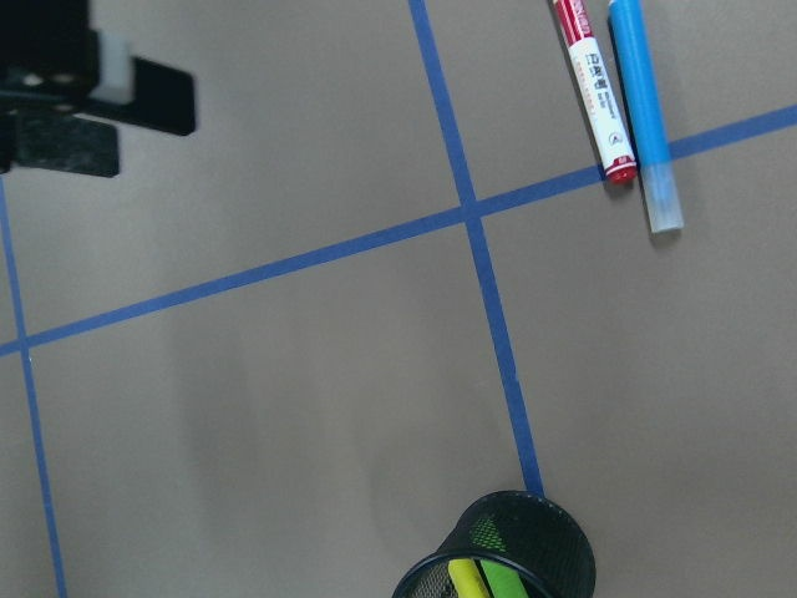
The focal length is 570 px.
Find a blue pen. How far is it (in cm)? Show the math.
Pixel: (663, 202)
Opposite edges: (630, 117), (660, 111)
Size in pixels = sqrt((660 - 630)^2 + (117 - 111)^2) = 31 px
Actual size: about 1.5 cm
Depth = focal length * actual size / size in pixels = 570 * 1.5 / 31 = 27.6 cm
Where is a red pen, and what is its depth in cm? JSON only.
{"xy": [607, 125], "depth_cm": 30.6}
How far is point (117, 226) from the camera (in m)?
0.449
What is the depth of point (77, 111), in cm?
19.7
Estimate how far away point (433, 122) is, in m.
0.356
